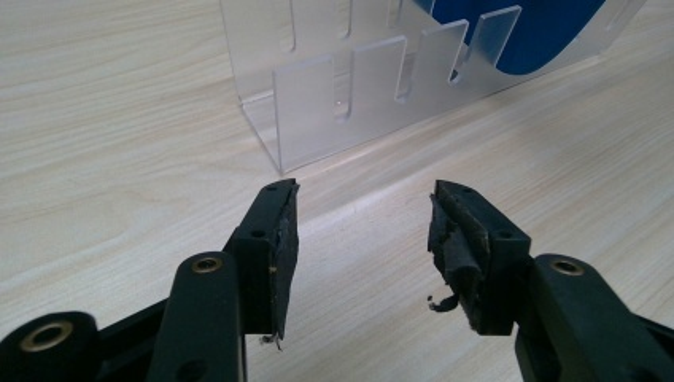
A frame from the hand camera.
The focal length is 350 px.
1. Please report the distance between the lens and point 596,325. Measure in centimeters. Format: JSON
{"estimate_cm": 5.3}
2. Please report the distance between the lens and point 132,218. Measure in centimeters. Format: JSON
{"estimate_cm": 17.3}
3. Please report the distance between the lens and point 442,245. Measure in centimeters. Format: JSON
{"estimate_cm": 9.3}
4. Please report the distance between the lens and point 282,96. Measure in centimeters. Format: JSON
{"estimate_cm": 15.0}
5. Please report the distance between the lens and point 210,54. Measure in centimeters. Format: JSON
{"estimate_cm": 25.2}
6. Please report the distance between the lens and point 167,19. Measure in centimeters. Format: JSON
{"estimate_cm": 27.4}
